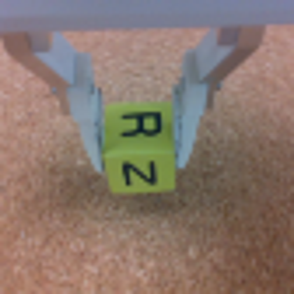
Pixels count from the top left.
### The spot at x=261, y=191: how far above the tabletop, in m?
~0.000 meters

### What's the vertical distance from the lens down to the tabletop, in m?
~0.217 meters

